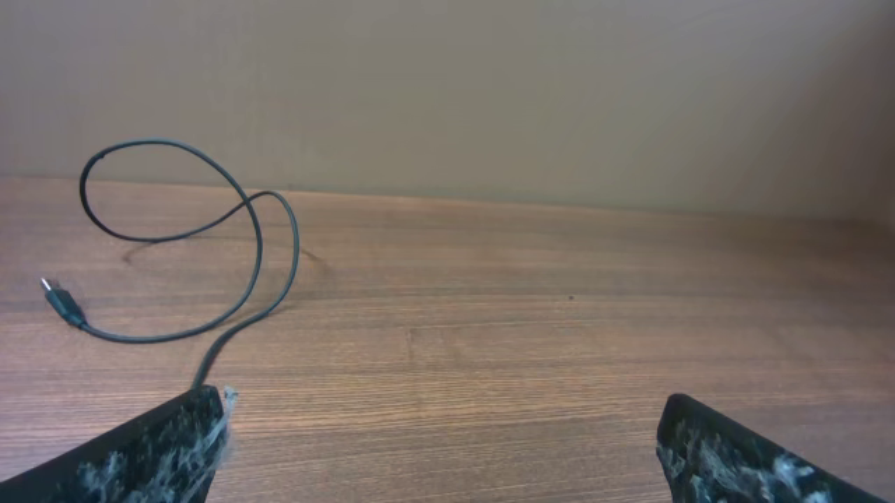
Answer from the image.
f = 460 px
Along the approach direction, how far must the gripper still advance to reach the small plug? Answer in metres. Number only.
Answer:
0.211
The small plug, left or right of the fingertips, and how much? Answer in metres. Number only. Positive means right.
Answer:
-0.286
